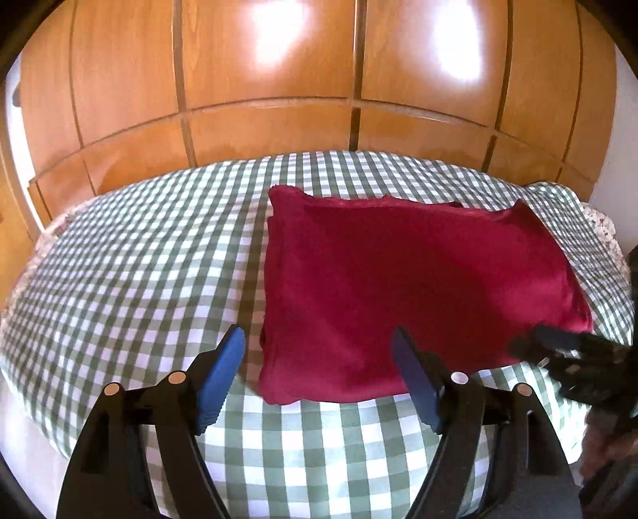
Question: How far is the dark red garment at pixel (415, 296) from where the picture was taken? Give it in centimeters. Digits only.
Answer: 21.0

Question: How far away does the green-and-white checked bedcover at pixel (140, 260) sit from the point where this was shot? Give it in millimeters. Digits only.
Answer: 283

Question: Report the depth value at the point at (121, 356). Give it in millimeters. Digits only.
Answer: 181

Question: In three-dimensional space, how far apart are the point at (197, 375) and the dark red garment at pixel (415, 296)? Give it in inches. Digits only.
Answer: 7.5

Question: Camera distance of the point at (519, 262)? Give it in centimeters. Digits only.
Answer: 23.8

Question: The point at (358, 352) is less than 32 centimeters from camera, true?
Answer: yes

